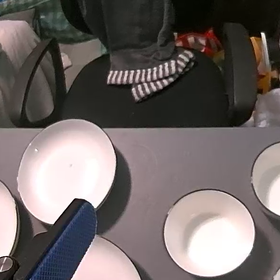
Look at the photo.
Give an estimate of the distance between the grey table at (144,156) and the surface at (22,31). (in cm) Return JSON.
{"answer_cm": 102.0}
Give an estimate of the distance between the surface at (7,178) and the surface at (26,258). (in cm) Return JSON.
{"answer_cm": 46.3}
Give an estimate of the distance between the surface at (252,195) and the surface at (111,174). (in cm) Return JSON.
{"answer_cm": 19.9}
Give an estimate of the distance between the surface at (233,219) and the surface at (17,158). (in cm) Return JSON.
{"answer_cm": 38.3}
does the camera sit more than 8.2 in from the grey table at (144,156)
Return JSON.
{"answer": true}
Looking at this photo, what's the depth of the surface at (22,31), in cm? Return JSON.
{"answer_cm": 116.8}
